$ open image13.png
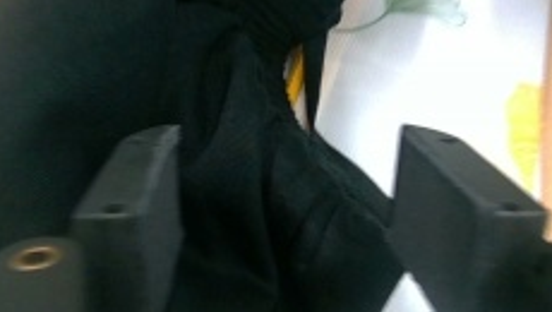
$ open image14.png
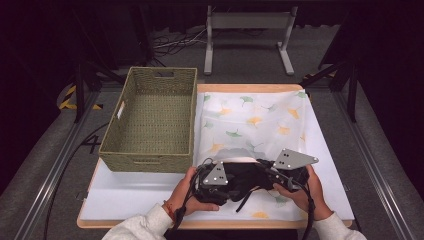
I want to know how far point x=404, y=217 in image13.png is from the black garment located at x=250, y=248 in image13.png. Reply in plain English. Close to 0.041 m.
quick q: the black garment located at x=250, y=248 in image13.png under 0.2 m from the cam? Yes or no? yes
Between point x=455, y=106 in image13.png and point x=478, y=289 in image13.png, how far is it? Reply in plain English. I'd say 0.139 m.
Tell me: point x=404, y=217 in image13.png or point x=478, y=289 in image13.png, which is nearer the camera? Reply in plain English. The nearer one is point x=478, y=289 in image13.png.
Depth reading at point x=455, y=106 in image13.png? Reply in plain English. That's 0.201 m.
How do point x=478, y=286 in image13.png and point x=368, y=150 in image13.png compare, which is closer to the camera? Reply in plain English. Point x=478, y=286 in image13.png, it seems.
